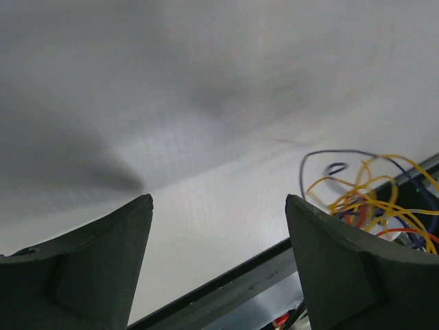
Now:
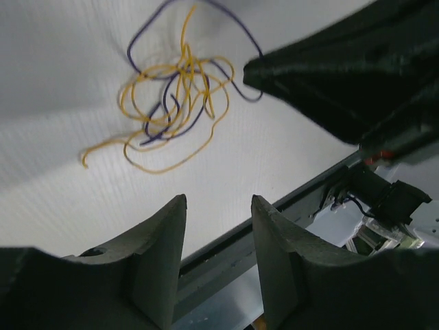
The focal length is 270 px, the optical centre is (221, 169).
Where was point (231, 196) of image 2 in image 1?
[251, 230]
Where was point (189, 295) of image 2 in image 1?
[201, 317]
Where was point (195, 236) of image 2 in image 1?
[206, 270]
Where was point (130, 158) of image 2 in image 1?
hidden
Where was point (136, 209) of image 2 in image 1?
hidden
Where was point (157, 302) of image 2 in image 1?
on the gripper
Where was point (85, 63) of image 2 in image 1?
[20, 116]
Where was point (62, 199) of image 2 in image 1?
hidden
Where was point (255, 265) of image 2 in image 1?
[277, 283]
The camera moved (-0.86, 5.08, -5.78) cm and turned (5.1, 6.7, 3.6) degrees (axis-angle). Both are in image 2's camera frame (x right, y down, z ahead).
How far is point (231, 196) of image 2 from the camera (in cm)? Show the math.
Match in image 1: (251, 230)
Lens distortion: small
With the camera's turn undone = (251, 230) rotated by (-5.1, -6.7, -3.6) degrees = (224, 254)
Parallax in y = 254 - 196 = 58 px
Pixels from centre = 254 - 169 = 85 px
Depth = (focal length * move down - pixels from centre * move ahead) / parallax = (270 * 5.08 - 85 * (-5.78)) / 58 = (1371.6 - (-491.3)) / 58 = 1862.9 / 58 = 32.1 cm
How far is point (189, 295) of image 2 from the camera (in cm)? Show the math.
Match in image 1: (201, 317)
Lens distortion: small
With the camera's turn undone = (201, 317) rotated by (-5.1, -6.7, -3.6) degrees = (178, 354)
Parallax in y = 354 - 295 = 59 px
Pixels from centre = 354 - 169 = 185 px
Depth = (focal length * move down - pixels from centre * move ahead) / parallax = (270 * 5.08 - 185 * (-5.78)) / 59 = (1371.6 - (-1069.3)) / 59 = 2440.9 / 59 = 41.4 cm
